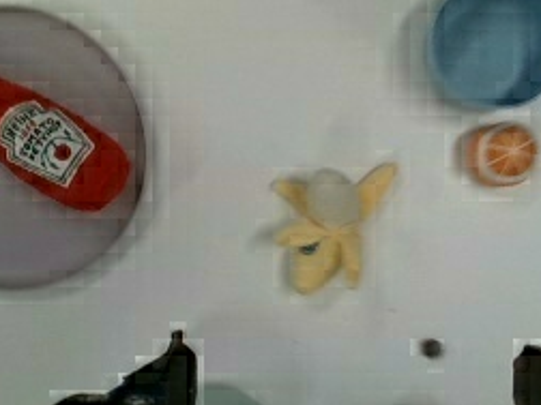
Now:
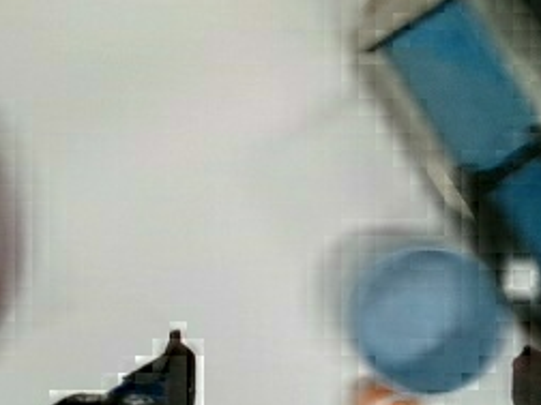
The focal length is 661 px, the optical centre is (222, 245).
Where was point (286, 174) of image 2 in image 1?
hidden
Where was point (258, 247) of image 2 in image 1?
out of view
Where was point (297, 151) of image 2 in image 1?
hidden
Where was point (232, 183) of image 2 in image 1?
out of view
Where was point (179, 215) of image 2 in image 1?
out of view
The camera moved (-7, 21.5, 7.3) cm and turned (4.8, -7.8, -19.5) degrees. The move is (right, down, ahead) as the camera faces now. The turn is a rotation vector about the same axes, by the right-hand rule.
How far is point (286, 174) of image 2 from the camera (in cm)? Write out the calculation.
Match in image 1: hidden, so can't triangulate
Depth ≈ 47.9 cm
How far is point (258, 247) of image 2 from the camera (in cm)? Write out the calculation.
Match in image 1: out of view, so can't triangulate
Depth ≈ 47.6 cm
